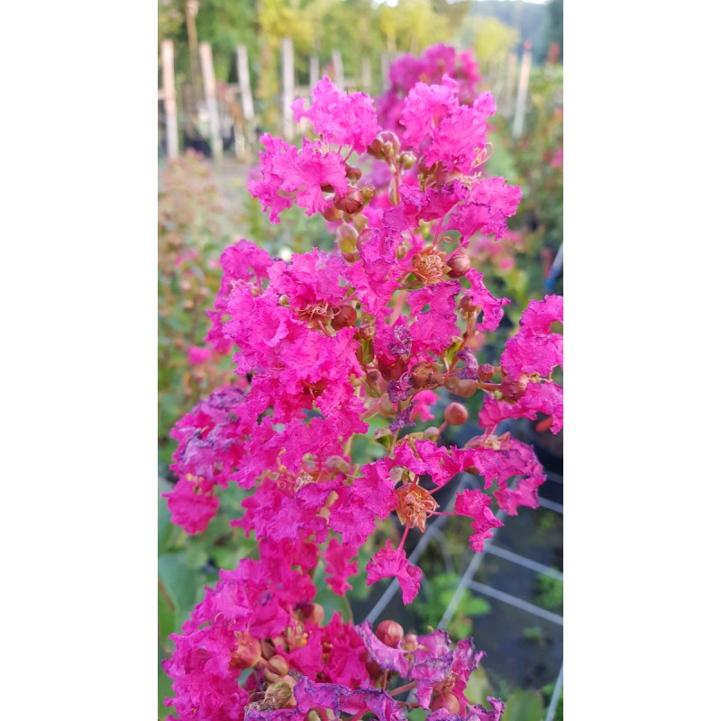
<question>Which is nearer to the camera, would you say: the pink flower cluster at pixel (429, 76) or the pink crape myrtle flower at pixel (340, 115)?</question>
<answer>The pink crape myrtle flower.</answer>
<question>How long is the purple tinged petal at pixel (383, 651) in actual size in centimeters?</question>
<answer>3.0 centimeters.</answer>
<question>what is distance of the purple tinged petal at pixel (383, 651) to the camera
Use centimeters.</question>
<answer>36.7 centimeters.</answer>
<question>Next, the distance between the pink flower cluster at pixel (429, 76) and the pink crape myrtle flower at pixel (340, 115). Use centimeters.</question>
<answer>26.2 centimeters.</answer>
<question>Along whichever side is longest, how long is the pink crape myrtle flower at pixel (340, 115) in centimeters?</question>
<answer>3.5 centimeters.</answer>
